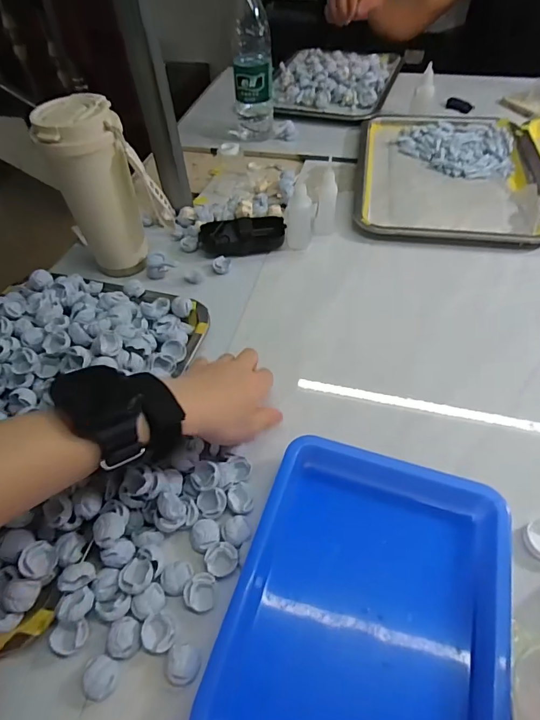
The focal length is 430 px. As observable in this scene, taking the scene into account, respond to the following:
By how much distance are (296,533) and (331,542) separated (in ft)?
0.095

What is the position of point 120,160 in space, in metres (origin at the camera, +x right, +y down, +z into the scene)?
(-0.158, -0.211, 0.452)

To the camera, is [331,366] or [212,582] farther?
[331,366]

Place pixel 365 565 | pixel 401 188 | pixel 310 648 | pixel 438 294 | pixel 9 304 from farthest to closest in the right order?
1. pixel 401 188
2. pixel 438 294
3. pixel 9 304
4. pixel 365 565
5. pixel 310 648

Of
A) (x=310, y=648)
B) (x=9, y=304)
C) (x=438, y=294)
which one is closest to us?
(x=310, y=648)

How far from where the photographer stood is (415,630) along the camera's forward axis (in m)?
0.293

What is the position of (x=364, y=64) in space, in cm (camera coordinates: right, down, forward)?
(18.8, -59.1, 85.3)

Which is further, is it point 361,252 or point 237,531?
point 361,252

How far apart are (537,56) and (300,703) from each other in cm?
126.3

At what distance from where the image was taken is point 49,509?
321 mm

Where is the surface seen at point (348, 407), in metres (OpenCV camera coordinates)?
(0.075, 0.045, 0.406)

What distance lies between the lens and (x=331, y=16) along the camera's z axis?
81.3 cm

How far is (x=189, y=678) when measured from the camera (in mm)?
274

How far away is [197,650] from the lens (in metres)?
0.284

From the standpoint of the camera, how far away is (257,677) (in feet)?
0.880

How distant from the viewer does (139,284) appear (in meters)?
0.499

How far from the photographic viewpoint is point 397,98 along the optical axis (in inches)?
32.79

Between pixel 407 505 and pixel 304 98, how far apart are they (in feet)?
2.613

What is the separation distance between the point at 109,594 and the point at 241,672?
0.106m

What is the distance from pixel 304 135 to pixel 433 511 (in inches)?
26.27

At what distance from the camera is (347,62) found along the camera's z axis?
2.791 ft

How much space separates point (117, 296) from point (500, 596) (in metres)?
0.434

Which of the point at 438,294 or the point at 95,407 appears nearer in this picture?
the point at 95,407
